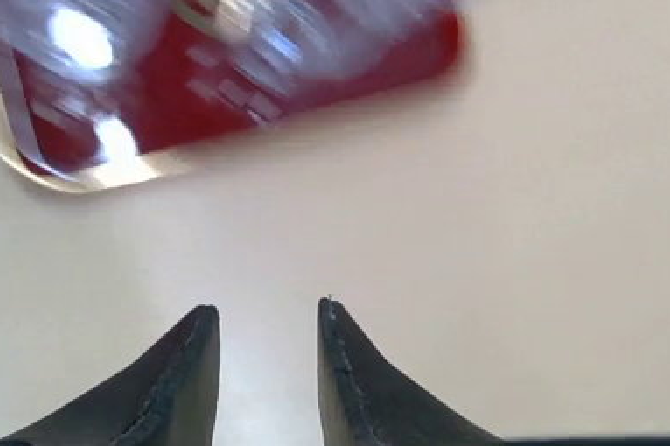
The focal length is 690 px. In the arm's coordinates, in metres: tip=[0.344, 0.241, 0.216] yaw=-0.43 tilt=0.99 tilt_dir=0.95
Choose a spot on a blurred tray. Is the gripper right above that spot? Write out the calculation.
Blurred tray: pixel (28, 139)
Going straight down, the gripper lands at: (173, 306)
Error right in the image ≈ -0.066 m
Error up in the image ≈ 0.076 m
Image right, in the arm's axes = (cos(yaw), sin(yaw)) = (cos(-0.43), sin(-0.43)) = (0.909, -0.417)
Image up, in the arm's axes = (-sin(yaw), cos(yaw)) = (0.417, 0.909)
Move = error right · image right + error up · image up = -0.066 · (0.909, -0.417) + 0.076 · (0.417, 0.909) = (-0.028, 0.097) m
Target = tip + move = (0.344, 0.241) + (-0.028, 0.097) = (0.316, 0.338) m
Length of the move = √((-0.028)² + 0.097²) = 0.101 m
Lined up (within 0.02 m)? 0.101 ≥ 0.02, so no
